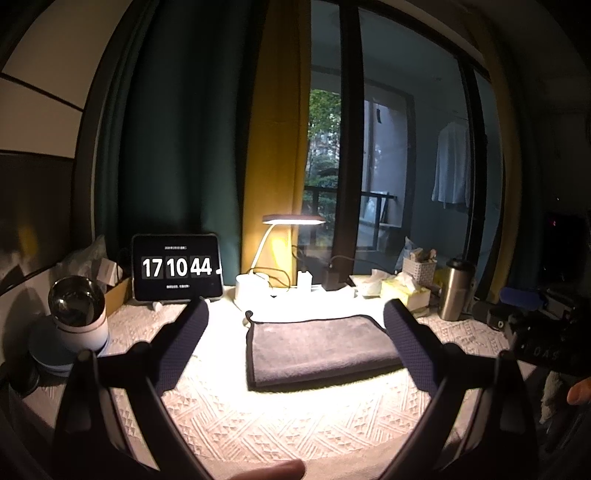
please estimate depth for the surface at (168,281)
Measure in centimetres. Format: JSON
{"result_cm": 52.5}
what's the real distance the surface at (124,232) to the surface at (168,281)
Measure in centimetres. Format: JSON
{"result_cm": 23.0}
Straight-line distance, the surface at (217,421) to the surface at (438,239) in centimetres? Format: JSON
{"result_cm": 235.5}
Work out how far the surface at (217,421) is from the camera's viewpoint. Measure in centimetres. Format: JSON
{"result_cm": 22.2}
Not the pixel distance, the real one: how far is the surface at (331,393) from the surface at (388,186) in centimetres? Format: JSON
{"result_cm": 261.7}
